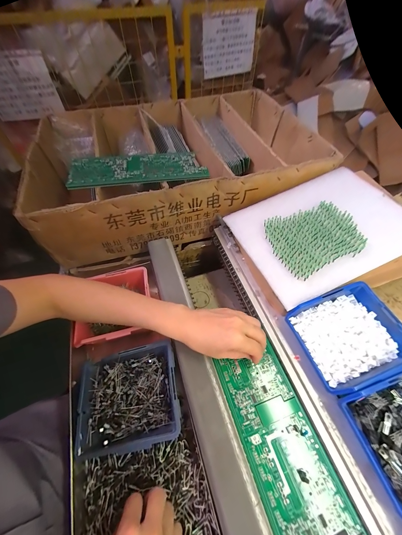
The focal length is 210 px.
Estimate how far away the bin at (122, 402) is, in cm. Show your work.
Opposite edges: (127, 351), (127, 453)
True size ≈ 14.7 cm
Apparent size = 453 − 351 = 102 px
Distance = focal length × true size ÷ apparent size = 210 × 14.7 ÷ 102 = 30.3 cm
